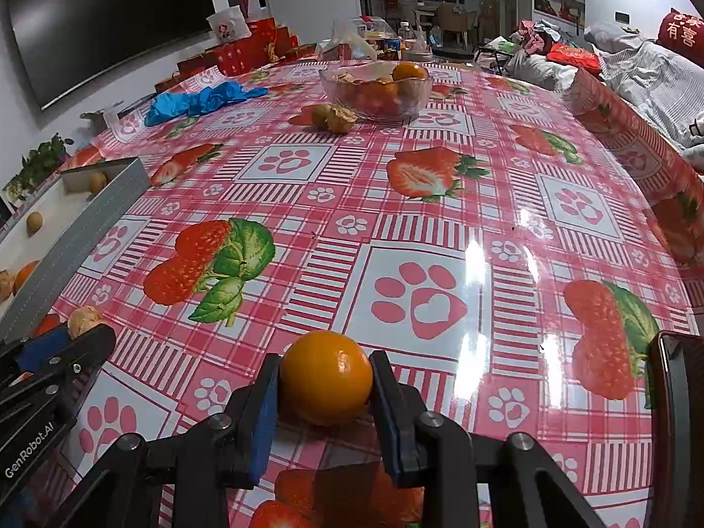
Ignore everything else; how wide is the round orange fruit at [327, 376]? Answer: Approximately 0.033 metres
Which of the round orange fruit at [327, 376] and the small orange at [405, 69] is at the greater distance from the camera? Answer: The small orange
